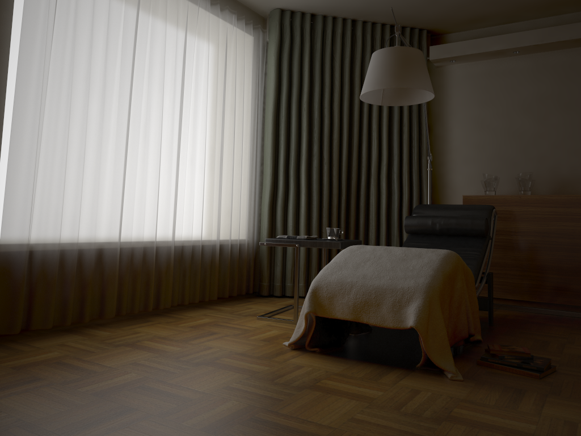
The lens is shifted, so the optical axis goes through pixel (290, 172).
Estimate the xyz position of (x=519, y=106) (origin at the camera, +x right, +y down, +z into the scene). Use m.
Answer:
(2.02, -0.59, 4.42)

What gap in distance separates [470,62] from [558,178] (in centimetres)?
131

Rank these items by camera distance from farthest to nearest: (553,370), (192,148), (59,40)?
(192,148)
(59,40)
(553,370)

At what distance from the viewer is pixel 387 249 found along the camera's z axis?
2679mm

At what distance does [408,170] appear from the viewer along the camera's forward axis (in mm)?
4525

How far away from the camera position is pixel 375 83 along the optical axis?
116 inches

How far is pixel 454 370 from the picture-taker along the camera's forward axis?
209cm

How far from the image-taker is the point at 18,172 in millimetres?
2521

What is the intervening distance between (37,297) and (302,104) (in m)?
2.59

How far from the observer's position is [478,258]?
10.5ft

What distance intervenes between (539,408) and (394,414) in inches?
21.4

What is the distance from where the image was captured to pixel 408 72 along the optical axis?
2.89 m

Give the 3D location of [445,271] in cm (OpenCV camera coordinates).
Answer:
(74, 47, 238)

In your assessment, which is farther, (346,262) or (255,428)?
(346,262)

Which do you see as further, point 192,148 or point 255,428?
point 192,148

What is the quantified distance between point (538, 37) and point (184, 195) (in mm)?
3161

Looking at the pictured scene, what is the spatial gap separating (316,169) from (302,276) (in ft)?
3.00

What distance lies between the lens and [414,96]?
323cm

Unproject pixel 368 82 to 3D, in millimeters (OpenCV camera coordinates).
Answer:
(466, -539, 2994)

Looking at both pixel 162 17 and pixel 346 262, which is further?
pixel 162 17

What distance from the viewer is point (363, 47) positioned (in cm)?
459

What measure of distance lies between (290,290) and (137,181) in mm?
1659

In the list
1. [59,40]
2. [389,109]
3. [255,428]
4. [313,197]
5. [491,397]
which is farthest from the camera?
[389,109]
